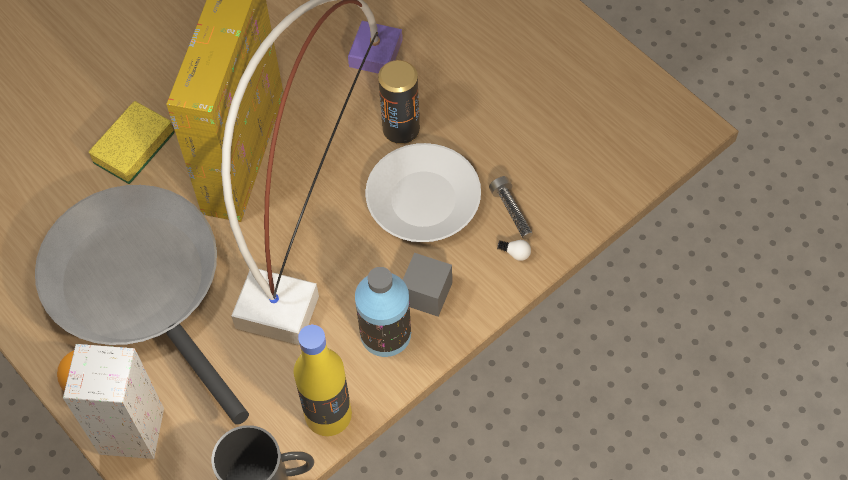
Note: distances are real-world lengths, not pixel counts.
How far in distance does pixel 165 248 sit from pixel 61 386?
24.3cm

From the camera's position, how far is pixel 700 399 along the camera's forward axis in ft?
8.509

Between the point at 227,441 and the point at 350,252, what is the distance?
337 mm

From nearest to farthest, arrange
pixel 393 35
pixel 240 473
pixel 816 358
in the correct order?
pixel 240 473 → pixel 393 35 → pixel 816 358

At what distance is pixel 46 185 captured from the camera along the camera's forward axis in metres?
1.915

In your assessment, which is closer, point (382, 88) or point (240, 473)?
point (240, 473)

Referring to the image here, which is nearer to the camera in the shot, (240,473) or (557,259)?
(240,473)

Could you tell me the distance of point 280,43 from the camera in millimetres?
2028

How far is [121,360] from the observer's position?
1.578 metres

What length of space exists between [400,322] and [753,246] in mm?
1259

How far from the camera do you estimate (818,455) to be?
99.78 inches

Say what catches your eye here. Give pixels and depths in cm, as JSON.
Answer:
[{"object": "pan", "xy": [132, 274], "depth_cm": 183.8}, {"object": "can", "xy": [399, 101], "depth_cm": 184.1}]

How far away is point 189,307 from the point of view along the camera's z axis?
5.928ft

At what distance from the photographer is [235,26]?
1709 mm

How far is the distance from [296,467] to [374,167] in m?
0.445

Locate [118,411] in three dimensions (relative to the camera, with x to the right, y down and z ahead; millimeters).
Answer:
(-353, 198, 1578)

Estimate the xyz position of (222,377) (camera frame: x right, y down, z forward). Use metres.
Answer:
(-0.261, 0.178, 1.766)

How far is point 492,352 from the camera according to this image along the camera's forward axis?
8.695ft
